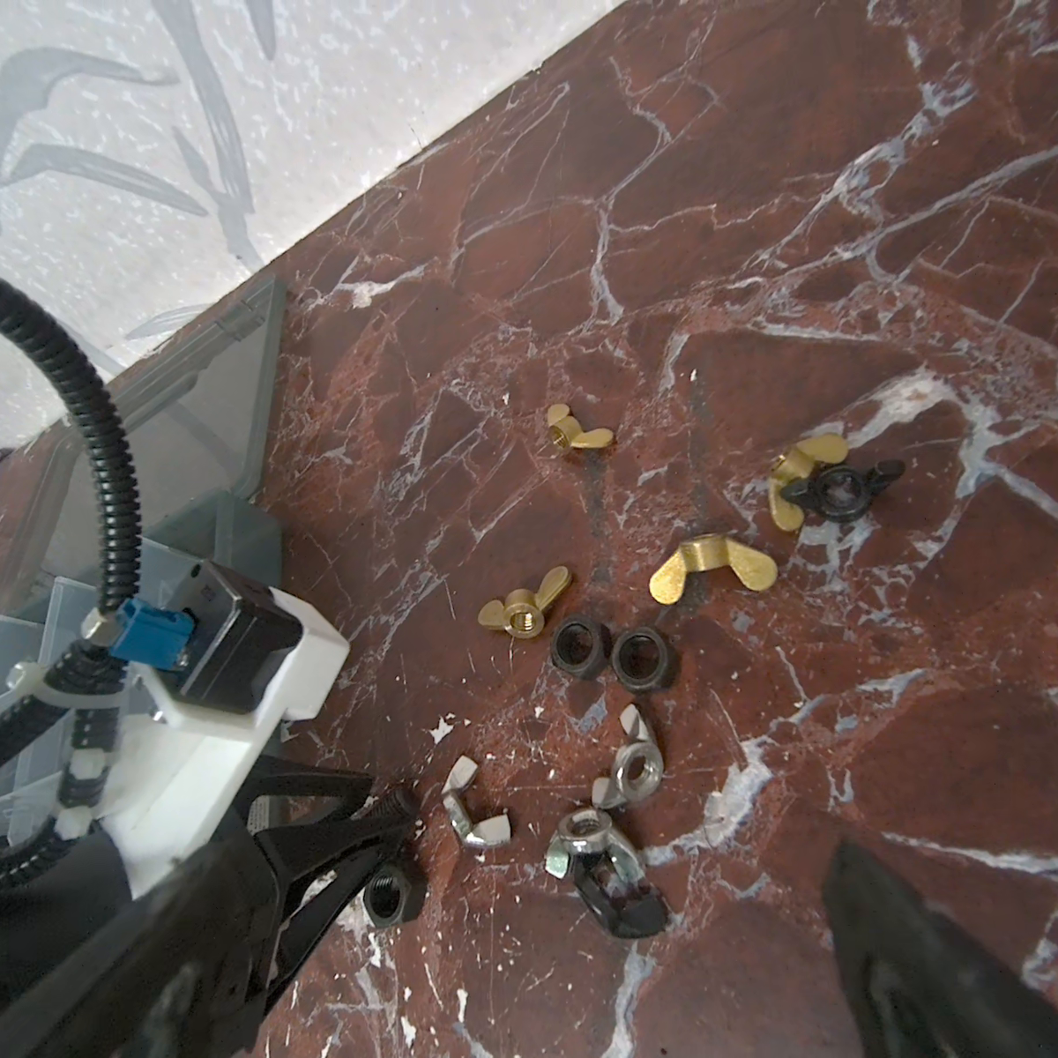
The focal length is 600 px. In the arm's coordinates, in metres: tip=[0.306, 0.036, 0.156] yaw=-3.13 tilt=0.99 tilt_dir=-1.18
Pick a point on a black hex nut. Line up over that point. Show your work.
Black hex nut: at (396, 893)
Going straight down, the gripper lands at: (719, 840)
Offset right in the picture ≈ -0.140 m
Offset up in the picture ≈ -0.020 m
Picture right, in the arm's axes = (cos(yaw), sin(yaw)) = (cos(-3.13), sin(-3.13)) = (-1.000, -0.012)
Picture up, in the arm's axes = (-sin(yaw), cos(yaw)) = (0.012, -1.000)
Move = offset right · picture right + offset up · picture up = -0.140 · (-1.000, -0.012) + (-0.020) · (0.012, -1.000) = (0.140, 0.022) m
New position = tip + move = (0.306, 0.036) + (0.140, 0.022) = (0.446, 0.058) m
Length of the move = √(0.140² + 0.022²) = 0.142 m
Already lined up (within 0.02 m)? 0.142 ≥ 0.02, so no
